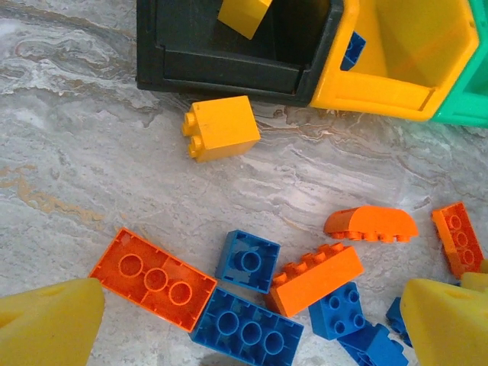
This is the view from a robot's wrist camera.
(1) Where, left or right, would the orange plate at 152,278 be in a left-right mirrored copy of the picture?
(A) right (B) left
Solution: A
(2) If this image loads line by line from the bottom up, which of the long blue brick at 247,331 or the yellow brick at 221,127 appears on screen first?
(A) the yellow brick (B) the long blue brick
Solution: B
